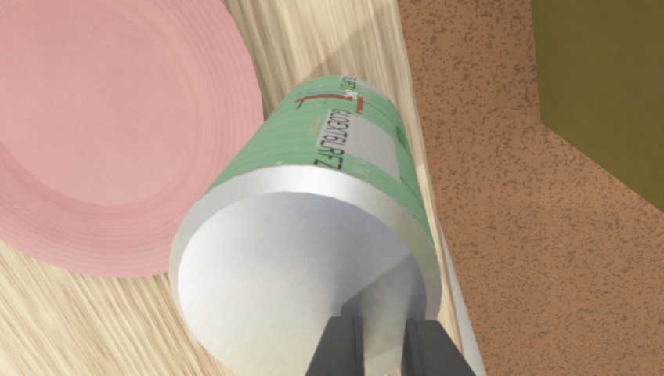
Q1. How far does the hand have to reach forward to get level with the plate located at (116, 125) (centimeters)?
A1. 12.5 centimeters

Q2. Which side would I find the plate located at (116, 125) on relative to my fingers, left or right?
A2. left

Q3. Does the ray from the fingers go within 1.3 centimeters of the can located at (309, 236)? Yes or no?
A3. no

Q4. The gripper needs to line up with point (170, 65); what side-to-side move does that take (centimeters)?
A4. left 9.1 centimeters

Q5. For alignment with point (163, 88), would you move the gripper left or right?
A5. left

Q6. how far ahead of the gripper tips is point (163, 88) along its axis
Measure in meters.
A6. 0.124 meters

